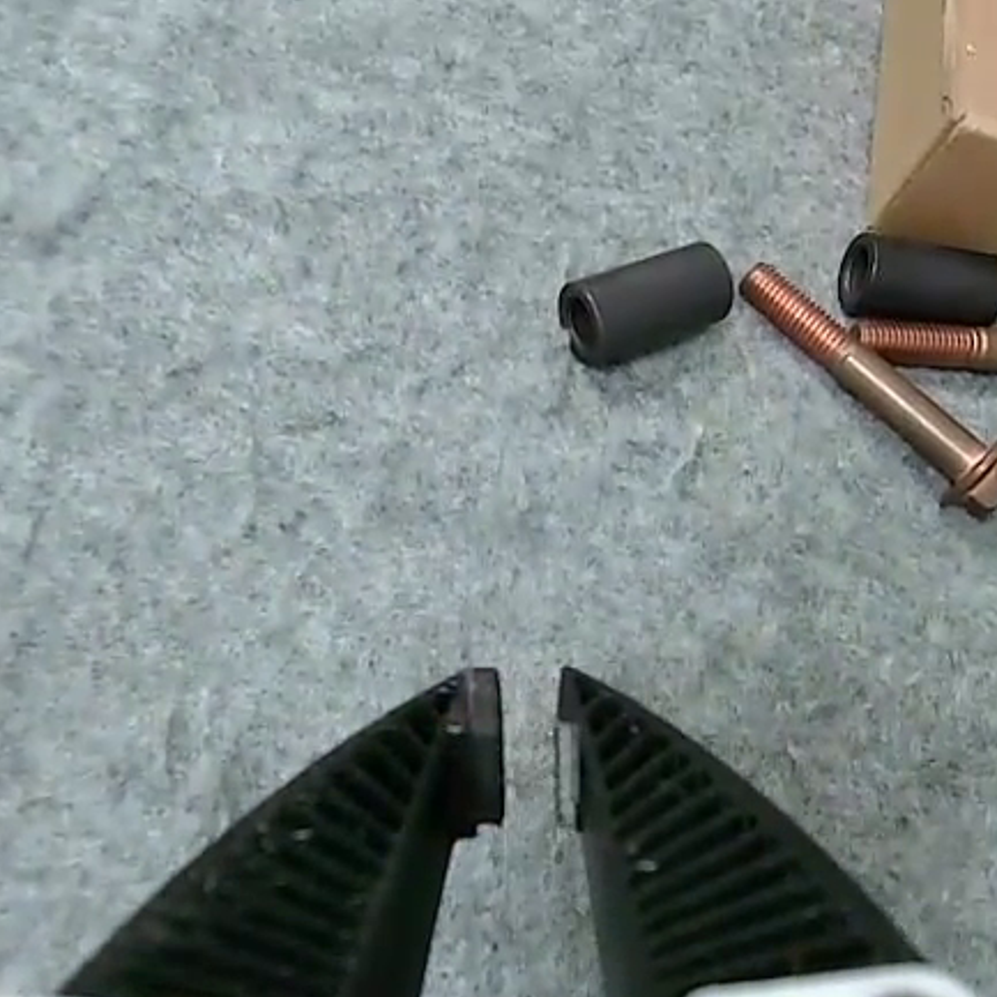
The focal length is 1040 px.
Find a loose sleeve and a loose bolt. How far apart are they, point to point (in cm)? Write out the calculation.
Loose sleeve: pixel (645, 302), depth ≈ 22.4 cm
Loose bolt: pixel (883, 390), depth ≈ 22.6 cm
Gap in the image plane ≈ 5.5 cm
Depth gap = 22.6 - 22.4 = 0.2 cm
Straight-line distance = √(gap in the image plane² + depth gap²) = √(5.5² + 0.2²) = 5.5 cm
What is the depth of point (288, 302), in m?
0.231
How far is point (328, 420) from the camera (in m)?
0.220
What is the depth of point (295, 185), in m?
0.244
